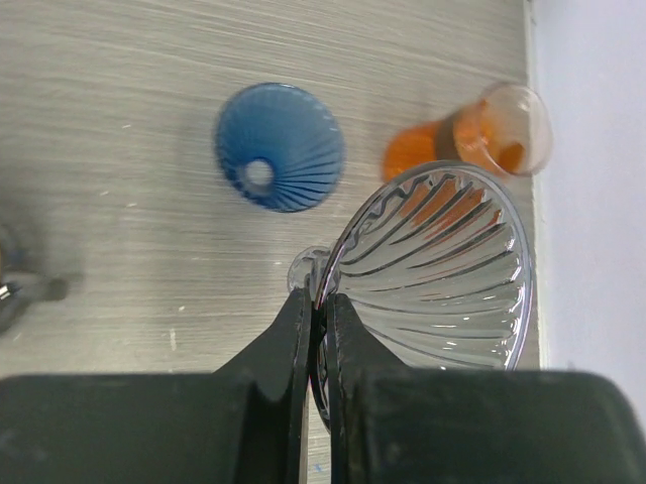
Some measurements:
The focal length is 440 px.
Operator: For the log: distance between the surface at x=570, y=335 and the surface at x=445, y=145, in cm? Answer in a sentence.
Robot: The actual distance between the surface at x=570, y=335 and the surface at x=445, y=145 is close to 30.6 cm.
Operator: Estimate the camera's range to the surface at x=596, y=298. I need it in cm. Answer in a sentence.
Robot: Seen from the camera, the surface at x=596, y=298 lies at a depth of 47.4 cm.
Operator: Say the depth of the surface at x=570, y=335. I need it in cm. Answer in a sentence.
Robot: In this image, the depth of the surface at x=570, y=335 is roughly 49.9 cm.
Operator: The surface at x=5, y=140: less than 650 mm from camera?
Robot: yes
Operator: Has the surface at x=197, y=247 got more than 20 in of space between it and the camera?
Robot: no
